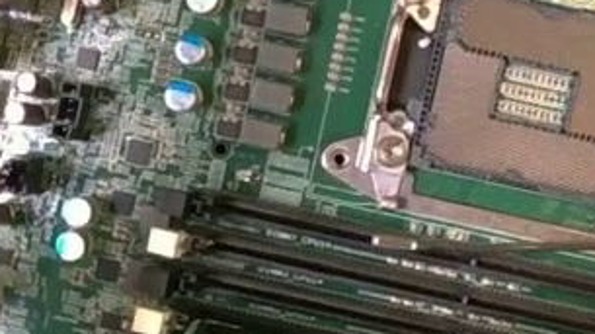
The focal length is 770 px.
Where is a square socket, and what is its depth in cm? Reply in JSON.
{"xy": [537, 92], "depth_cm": 20.7}
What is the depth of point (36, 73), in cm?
20.2
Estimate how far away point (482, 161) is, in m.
0.21
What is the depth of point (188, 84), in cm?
20.3
